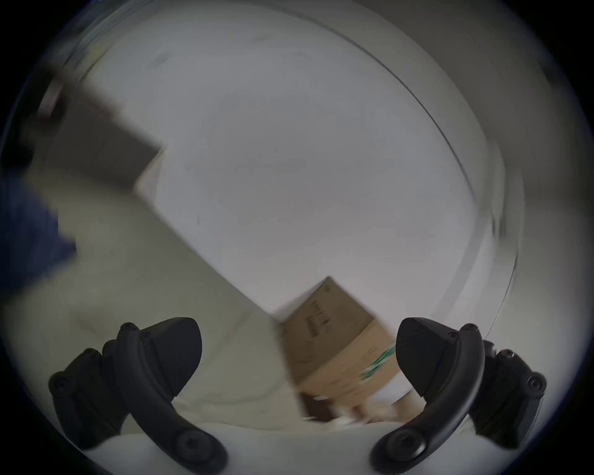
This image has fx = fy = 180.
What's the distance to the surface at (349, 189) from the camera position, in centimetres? It's roughly 120.1 cm from the lens.
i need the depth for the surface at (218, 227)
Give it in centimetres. Maybe 105.4 cm.
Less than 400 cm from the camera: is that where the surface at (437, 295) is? Yes
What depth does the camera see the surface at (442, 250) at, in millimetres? About 1448 mm.
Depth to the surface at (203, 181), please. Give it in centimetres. Roughly 100.7 cm from the viewpoint.
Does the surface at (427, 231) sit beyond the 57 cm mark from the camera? Yes
